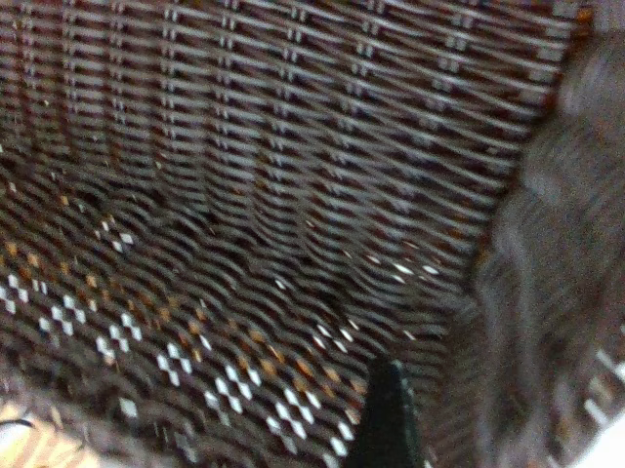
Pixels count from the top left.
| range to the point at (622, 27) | 21 centimetres |
